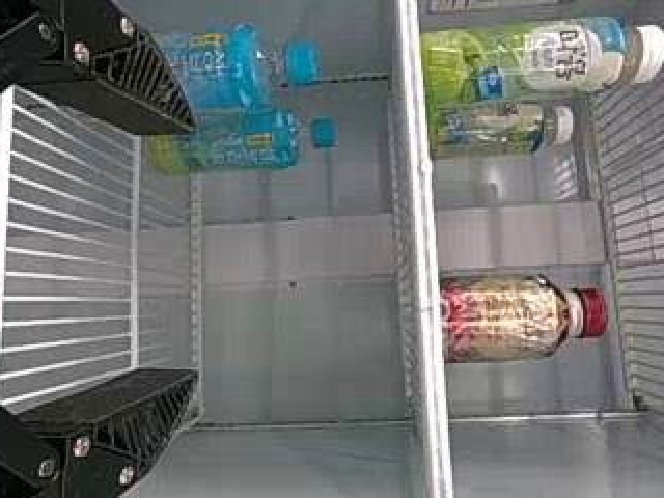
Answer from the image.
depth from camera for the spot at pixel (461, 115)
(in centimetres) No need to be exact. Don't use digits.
forty-six centimetres

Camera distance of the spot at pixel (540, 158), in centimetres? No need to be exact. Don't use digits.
sixty-three centimetres

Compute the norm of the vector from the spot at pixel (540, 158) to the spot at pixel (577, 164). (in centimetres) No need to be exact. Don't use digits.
five centimetres

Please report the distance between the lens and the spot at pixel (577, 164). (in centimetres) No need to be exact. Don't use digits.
sixty-two centimetres

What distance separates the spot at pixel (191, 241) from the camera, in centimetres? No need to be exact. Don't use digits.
sixty-four centimetres

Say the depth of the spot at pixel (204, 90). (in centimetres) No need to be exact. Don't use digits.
thirty-five centimetres

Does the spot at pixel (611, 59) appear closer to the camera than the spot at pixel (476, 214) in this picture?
yes

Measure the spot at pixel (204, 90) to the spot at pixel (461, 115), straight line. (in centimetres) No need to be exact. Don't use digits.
twenty-six centimetres

